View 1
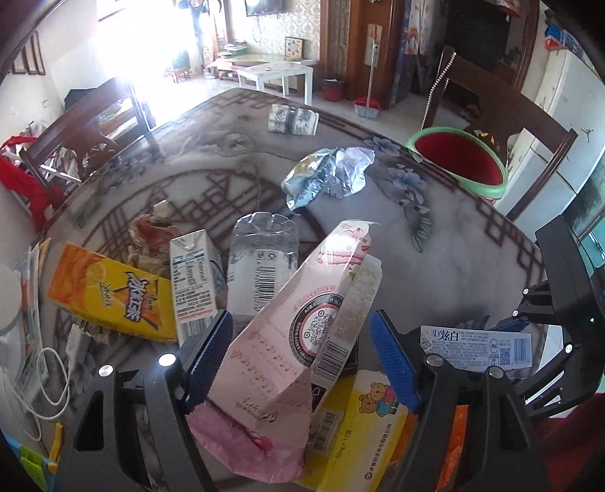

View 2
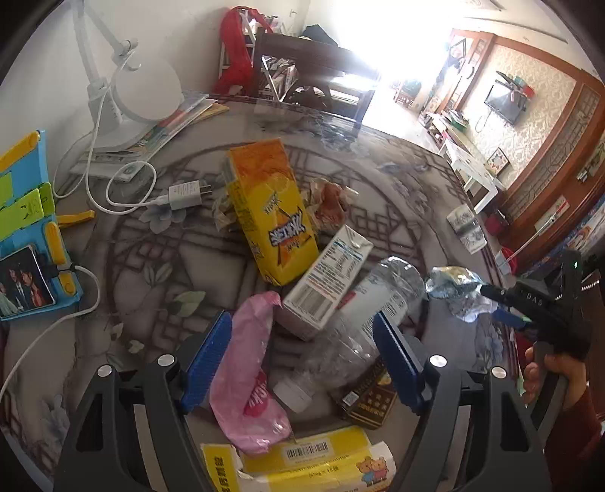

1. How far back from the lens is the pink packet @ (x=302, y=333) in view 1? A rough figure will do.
about 0.12 m
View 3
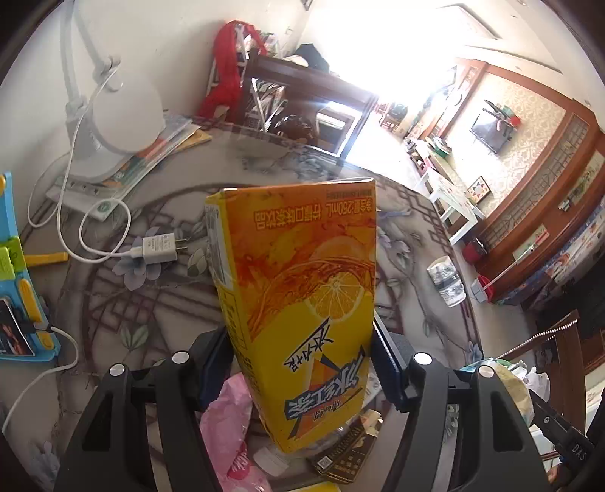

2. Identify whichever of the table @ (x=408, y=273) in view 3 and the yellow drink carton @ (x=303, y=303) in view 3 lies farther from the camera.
the table
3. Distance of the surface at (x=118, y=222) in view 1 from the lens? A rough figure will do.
about 0.28 m
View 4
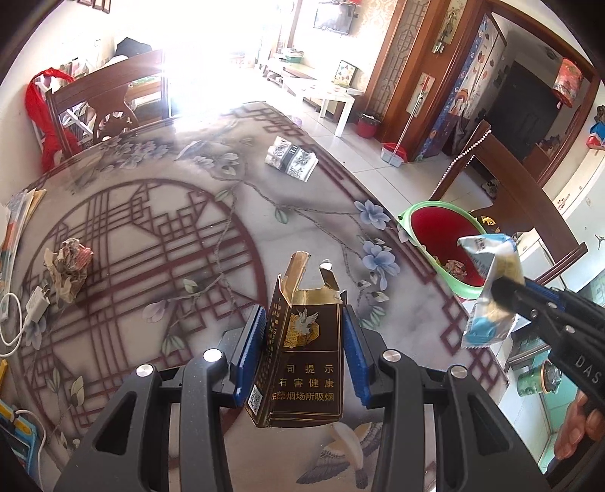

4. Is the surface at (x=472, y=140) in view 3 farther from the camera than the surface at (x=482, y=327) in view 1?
yes
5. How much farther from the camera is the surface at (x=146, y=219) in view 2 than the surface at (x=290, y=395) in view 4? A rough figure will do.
0.16 m
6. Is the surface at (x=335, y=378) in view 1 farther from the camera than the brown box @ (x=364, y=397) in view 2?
no
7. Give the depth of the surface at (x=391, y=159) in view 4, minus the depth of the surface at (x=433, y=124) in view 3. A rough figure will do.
-1.31 m
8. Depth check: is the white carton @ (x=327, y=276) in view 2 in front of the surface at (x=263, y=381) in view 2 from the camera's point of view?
no
